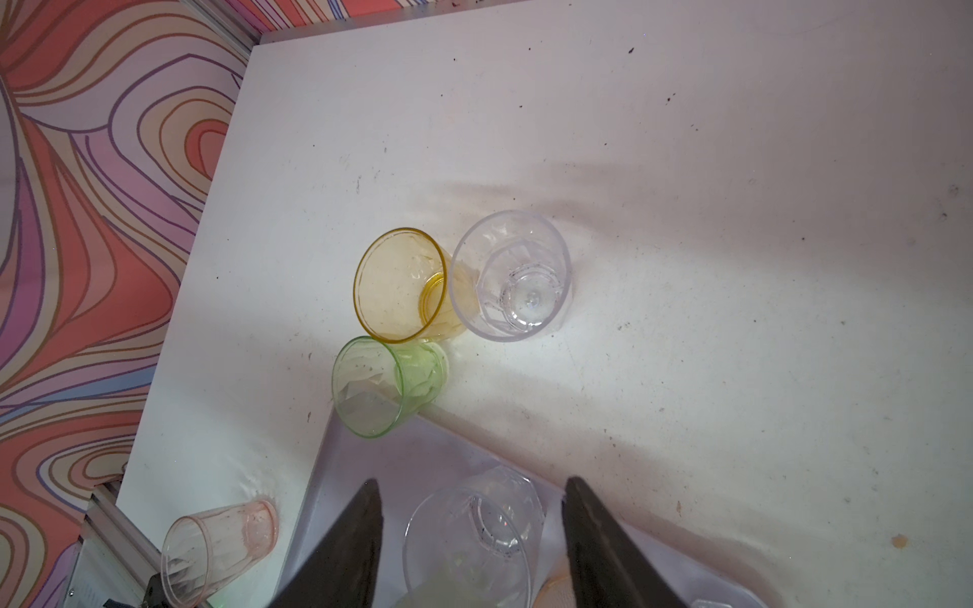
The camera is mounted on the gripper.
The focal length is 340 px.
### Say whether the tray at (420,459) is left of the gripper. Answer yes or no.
yes

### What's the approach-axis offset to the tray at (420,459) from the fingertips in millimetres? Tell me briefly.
163 mm or so.

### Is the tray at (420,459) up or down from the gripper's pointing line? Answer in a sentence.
Go down.

